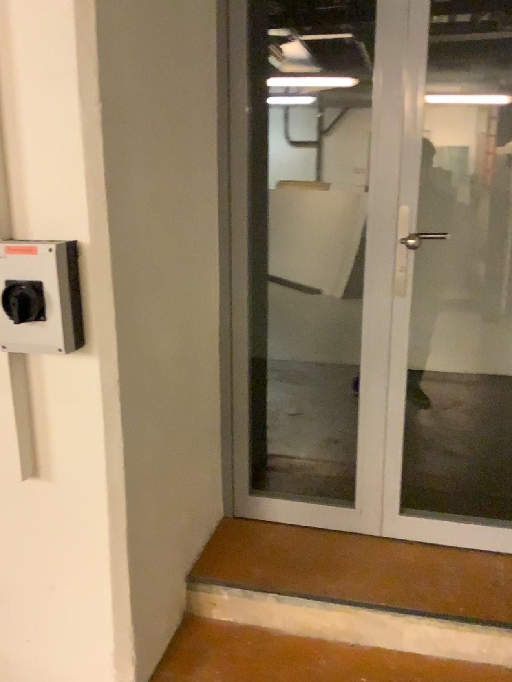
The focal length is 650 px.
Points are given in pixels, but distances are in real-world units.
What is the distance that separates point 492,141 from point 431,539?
103 inches

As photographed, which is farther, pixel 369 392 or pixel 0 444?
pixel 369 392

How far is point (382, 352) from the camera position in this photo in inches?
84.3

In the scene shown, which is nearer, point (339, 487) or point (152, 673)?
point (152, 673)

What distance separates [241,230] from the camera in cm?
225

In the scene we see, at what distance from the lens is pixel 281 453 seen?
9.93 feet

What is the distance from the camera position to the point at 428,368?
4368mm

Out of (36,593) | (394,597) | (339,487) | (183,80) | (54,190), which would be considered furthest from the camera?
(339,487)

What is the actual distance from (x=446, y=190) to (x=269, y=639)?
3015mm

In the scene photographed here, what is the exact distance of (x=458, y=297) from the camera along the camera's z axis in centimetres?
418

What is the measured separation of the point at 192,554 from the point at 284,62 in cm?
311

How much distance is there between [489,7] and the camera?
12.3 ft

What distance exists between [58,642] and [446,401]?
2.76 m

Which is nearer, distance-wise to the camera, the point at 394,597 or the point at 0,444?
the point at 0,444

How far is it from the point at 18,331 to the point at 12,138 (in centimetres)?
42

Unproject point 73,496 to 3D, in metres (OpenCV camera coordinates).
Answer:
(-0.45, 0.38, 1.58)

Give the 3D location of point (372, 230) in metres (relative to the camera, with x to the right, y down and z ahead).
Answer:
(0.36, -0.34, 2.03)

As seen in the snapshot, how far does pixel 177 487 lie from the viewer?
1.95 m

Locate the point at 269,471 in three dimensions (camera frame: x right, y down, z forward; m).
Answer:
(0.06, 0.57, 2.84)

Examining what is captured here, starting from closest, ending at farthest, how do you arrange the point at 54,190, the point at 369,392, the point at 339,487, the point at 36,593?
the point at 54,190
the point at 36,593
the point at 369,392
the point at 339,487

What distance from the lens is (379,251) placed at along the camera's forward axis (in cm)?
203

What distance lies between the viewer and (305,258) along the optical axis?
428 centimetres

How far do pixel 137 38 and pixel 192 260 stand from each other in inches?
26.6
